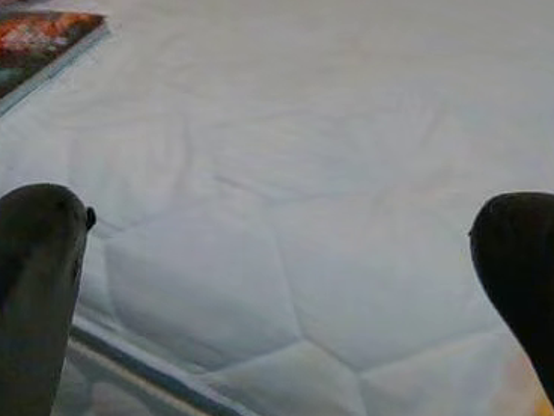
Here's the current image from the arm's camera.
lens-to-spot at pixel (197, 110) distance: 51.1 cm.
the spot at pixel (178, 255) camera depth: 38.6 cm.
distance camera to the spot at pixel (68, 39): 61.7 cm.
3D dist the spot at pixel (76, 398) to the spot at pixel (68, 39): 36.3 cm.
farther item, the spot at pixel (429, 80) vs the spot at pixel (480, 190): The spot at pixel (429, 80).
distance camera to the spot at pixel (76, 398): 44.8 cm.
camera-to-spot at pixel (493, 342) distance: 31.9 cm.
